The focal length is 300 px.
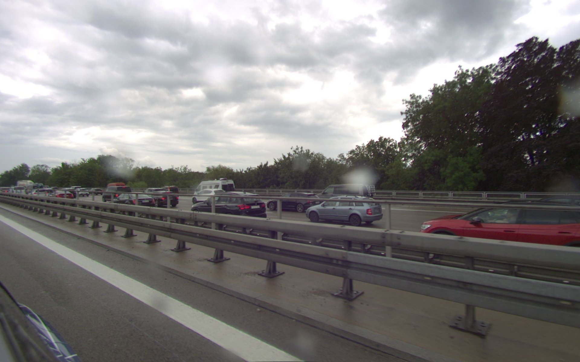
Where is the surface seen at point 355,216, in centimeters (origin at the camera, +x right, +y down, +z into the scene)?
(338, 171, 1450)

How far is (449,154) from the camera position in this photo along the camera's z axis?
118ft

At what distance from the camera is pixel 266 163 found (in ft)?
200

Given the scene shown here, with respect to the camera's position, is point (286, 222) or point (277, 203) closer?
point (277, 203)

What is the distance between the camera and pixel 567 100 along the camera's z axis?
27.5m

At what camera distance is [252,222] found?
13.9m

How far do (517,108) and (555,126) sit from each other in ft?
20.7

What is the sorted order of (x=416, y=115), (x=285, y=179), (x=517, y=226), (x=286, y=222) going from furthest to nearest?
(x=285, y=179) > (x=416, y=115) > (x=286, y=222) > (x=517, y=226)

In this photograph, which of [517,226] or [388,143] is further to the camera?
[388,143]

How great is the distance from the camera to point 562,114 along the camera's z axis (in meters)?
28.9

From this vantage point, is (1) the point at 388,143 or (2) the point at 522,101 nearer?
(2) the point at 522,101

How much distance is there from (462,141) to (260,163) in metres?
34.7

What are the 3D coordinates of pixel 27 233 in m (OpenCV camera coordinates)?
(-7.70, 1.54, 8.98)

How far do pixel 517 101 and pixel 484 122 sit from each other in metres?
11.4

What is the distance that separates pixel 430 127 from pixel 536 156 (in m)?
10.9

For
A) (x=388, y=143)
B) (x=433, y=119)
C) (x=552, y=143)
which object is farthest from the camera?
(x=388, y=143)

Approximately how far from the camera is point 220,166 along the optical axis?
79821 mm

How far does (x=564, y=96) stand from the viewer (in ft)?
91.7

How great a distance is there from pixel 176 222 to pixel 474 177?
101 ft

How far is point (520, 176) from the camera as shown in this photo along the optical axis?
92.2 feet

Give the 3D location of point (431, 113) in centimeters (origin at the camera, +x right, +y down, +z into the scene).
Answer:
(1731, -764, 3575)

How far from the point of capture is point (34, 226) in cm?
1046

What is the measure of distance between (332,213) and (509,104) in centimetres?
2640
